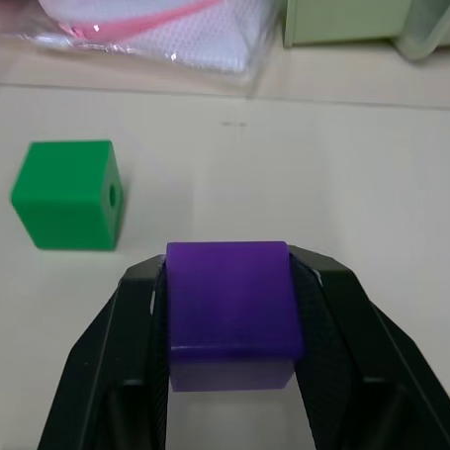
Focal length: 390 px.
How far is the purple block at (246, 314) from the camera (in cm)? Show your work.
Actual span ≈ 2.7 cm
Edge pixels: (168, 318), (299, 313)
Span in pixels = √((299 − 168)² + (318 − 313)²) = 131 px
Distance from the camera = focal length × actual span / span in pixels = 390 × 2.7 / 131 = 8.0 cm
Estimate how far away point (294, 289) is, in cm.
8.3
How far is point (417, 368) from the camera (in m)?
0.061
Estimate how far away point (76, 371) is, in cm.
6.2
